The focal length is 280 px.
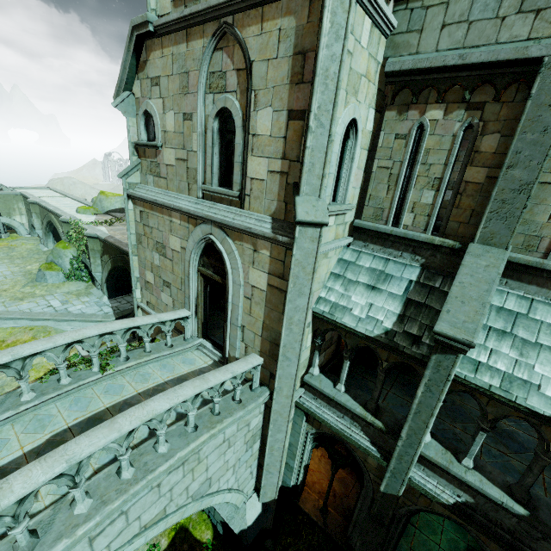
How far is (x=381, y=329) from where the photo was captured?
6613mm

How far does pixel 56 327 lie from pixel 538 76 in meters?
24.5

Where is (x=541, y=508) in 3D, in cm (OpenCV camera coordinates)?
(540, 474, 561)

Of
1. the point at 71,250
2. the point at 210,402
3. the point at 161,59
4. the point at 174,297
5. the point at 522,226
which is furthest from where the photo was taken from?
the point at 71,250

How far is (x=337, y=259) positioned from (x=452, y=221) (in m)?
2.89

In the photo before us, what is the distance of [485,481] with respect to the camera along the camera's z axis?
19.7 ft

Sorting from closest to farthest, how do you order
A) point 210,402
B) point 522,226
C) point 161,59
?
1. point 522,226
2. point 210,402
3. point 161,59

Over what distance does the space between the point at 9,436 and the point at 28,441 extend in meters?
0.43

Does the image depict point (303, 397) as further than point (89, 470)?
Yes

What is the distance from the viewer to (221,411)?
256 inches

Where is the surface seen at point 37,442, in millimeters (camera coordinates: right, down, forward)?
(-4685, 3295, 5422)

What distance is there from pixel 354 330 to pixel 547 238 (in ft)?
14.0

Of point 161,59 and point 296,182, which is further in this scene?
point 161,59

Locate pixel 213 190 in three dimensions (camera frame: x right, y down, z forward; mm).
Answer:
(-1657, -2282, 7414)

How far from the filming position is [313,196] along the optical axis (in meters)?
5.70

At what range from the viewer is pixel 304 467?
9984 millimetres

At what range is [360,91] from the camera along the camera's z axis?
602 cm

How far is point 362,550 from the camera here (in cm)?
802

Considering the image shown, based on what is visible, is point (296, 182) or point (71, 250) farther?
point (71, 250)

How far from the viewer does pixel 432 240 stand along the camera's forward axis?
6.55 metres

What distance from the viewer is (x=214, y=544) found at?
903 cm

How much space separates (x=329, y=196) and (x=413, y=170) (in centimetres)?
220

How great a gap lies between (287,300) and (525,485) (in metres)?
6.17
